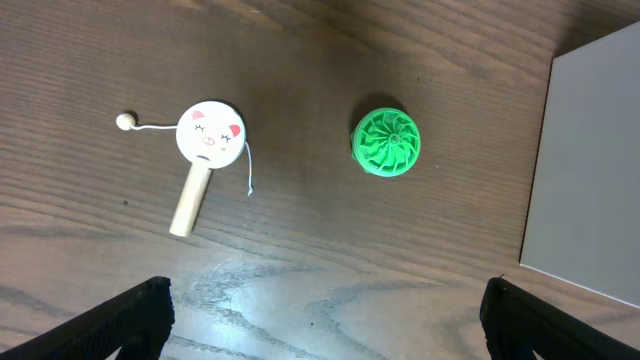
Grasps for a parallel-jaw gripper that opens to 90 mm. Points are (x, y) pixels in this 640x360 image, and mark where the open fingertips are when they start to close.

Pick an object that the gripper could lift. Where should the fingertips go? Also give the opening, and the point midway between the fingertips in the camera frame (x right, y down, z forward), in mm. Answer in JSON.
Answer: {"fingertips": [[156, 157], [266, 162]], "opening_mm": 81, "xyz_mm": [-84, -16, 248]}

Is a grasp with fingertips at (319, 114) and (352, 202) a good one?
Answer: No

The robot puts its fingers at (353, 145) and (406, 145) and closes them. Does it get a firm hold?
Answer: No

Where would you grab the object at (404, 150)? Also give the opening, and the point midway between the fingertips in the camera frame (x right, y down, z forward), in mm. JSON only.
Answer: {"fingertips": [[366, 100], [394, 188]], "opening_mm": 73, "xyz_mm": [46, -29, 260]}

